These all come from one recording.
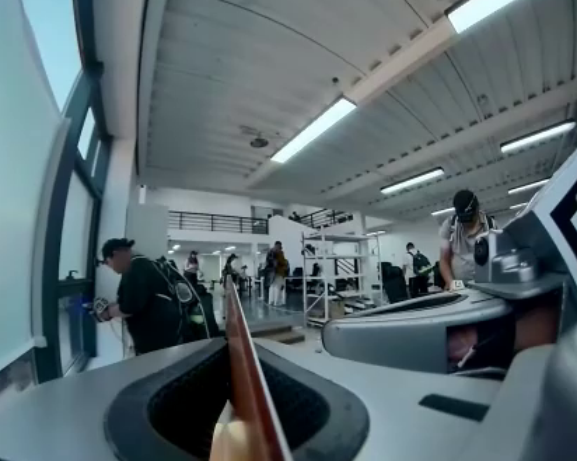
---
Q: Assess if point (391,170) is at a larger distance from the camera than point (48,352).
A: yes
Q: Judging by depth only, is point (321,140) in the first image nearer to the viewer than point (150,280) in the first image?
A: no
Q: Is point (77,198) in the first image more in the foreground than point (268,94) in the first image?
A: yes
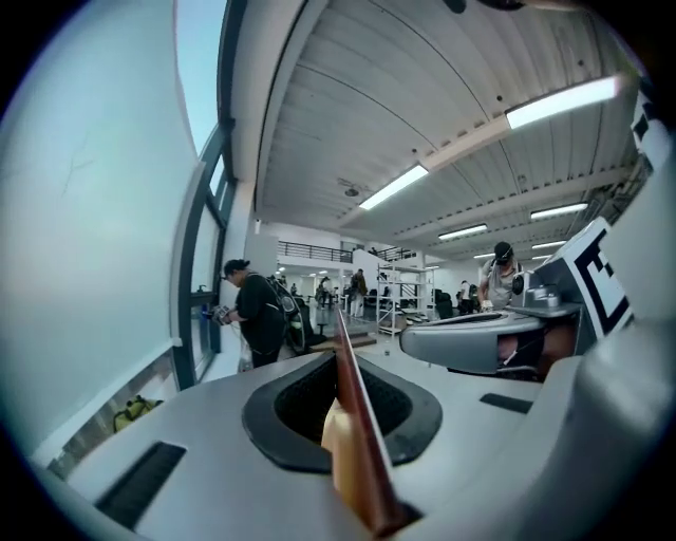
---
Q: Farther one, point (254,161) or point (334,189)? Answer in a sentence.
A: That's point (334,189).
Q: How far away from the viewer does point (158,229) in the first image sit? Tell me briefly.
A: Looks like 5.9 feet.
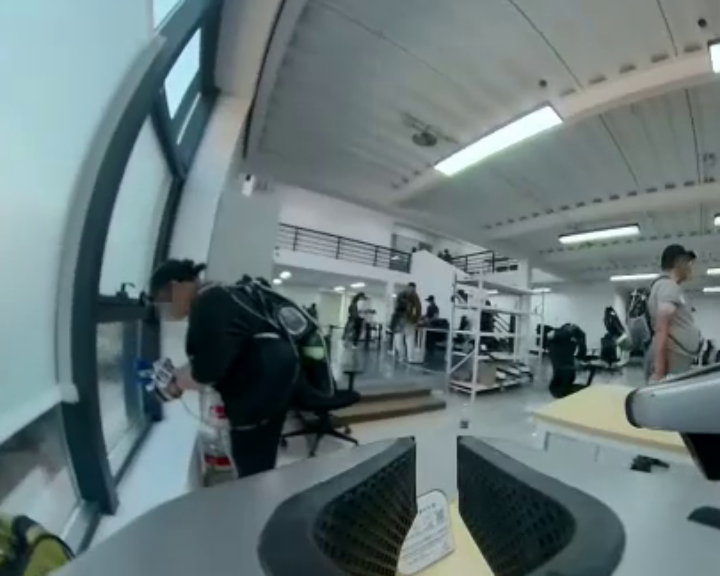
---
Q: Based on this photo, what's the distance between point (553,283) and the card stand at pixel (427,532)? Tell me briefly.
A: ~18.7 feet
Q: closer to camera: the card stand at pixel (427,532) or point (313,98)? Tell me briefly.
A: Should be the card stand at pixel (427,532).
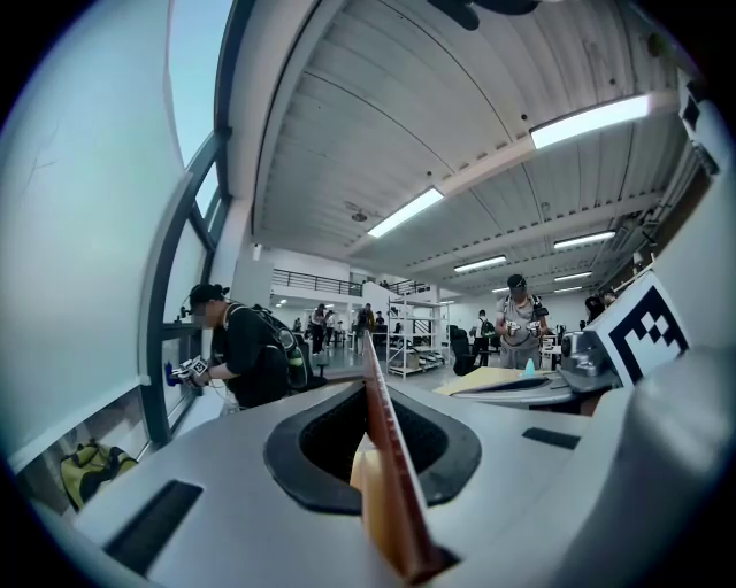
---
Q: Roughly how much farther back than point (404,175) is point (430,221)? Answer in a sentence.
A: It's 2.9 feet deeper.
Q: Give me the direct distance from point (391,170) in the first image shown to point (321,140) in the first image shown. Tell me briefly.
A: Approximately 5.1 feet.
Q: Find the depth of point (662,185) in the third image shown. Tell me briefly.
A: Around 5.7 feet.
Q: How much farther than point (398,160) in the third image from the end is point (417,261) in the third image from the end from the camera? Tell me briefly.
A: Estimated 10.1 feet.
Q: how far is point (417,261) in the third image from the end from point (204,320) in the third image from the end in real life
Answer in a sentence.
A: That's roughly 17.7 feet.
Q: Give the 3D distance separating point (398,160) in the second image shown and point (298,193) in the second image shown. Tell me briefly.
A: ~5.9 feet
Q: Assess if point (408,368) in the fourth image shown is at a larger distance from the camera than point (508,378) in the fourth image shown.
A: yes
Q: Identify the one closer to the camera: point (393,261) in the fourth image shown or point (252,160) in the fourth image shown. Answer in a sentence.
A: It looks like point (252,160) in the fourth image shown is nearer.
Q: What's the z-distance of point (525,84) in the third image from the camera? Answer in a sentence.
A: It's about 4.8 feet away.
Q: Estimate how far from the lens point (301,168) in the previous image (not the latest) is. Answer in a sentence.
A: Its depth is about 10.6 feet.
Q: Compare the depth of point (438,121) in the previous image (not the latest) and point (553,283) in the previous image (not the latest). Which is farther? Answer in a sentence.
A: The farther one is point (553,283) in the previous image (not the latest).
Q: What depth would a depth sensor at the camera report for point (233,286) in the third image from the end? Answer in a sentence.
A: It's 5.5 feet away.
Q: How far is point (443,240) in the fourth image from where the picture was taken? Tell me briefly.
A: Roughly 10.5 feet.
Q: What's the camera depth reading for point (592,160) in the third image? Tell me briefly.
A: Approximately 6.3 feet.
